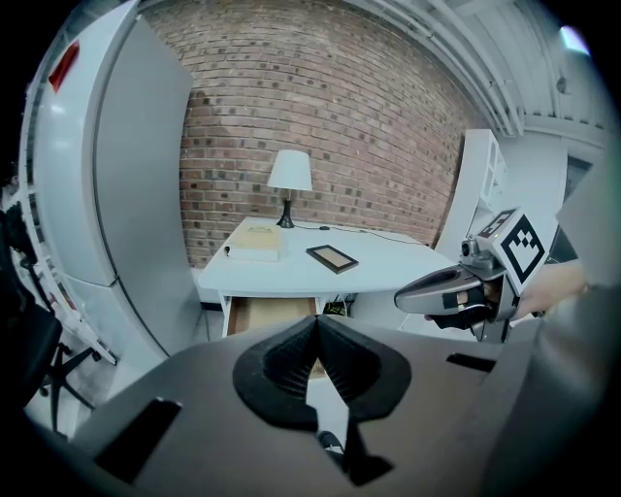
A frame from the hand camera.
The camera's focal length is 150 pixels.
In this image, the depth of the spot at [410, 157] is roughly 0.87 m.
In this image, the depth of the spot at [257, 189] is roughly 0.76 m.
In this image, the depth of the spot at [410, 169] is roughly 0.91 m.
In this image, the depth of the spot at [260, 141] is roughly 0.66 m.
